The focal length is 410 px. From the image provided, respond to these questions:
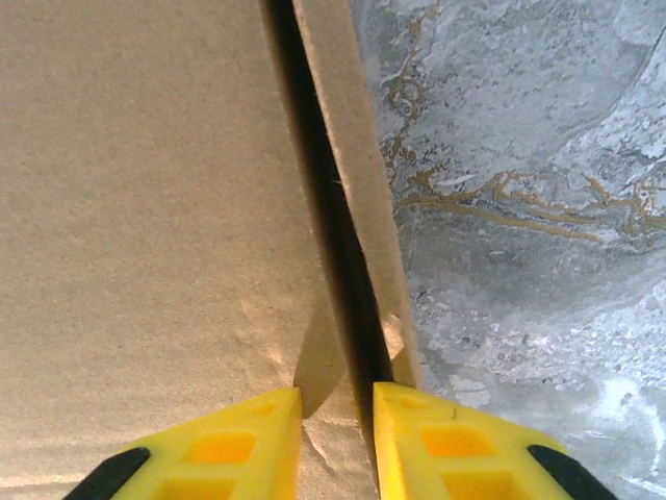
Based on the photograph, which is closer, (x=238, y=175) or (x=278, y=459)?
(x=278, y=459)

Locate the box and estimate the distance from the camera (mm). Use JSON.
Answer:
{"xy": [135, 208], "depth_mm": 126}

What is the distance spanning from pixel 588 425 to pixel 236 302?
0.420ft

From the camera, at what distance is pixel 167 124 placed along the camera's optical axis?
11.7 cm

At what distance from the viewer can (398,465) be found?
0.064 metres

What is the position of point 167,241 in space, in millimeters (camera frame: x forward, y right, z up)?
(127, -52, 3)

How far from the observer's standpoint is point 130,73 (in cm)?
11.4

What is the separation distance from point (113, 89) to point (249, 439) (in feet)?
0.341

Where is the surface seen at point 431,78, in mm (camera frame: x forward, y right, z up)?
(111, 27, 47)

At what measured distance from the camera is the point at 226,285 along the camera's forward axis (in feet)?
0.414

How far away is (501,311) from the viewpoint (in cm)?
13.1

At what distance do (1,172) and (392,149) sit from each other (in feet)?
0.412

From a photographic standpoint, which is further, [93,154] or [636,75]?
[93,154]

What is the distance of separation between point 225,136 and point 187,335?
0.066 meters

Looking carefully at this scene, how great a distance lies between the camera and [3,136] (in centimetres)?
12.6

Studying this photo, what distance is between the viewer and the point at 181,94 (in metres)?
0.114

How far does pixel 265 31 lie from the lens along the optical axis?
0.347 ft
